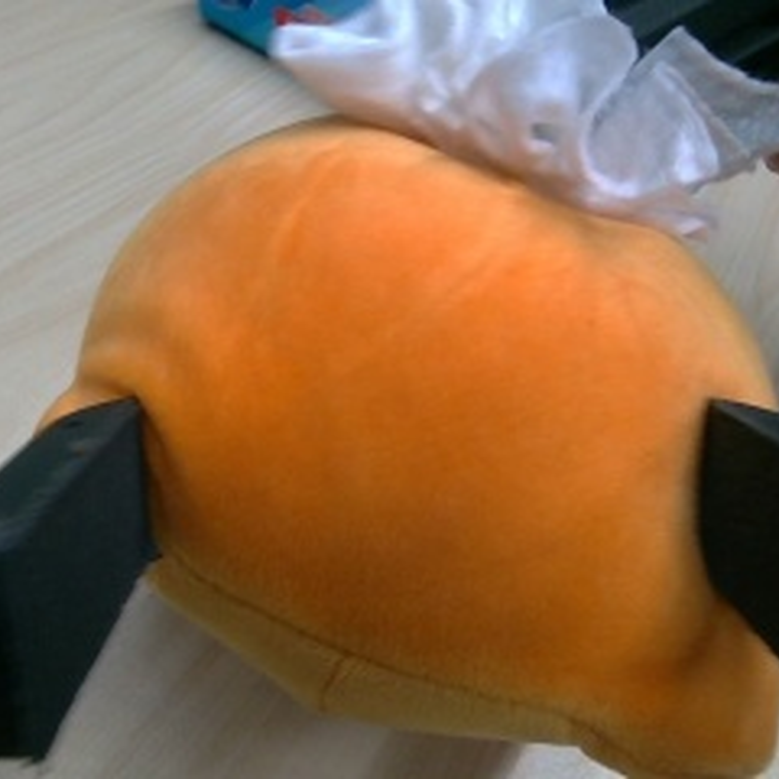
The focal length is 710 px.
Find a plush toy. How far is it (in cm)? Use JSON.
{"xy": [420, 352], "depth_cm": 8.4}
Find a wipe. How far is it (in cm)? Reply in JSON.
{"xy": [517, 82], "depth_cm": 10.2}
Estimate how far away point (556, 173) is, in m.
0.10
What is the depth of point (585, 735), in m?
0.09
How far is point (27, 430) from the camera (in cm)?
19.6
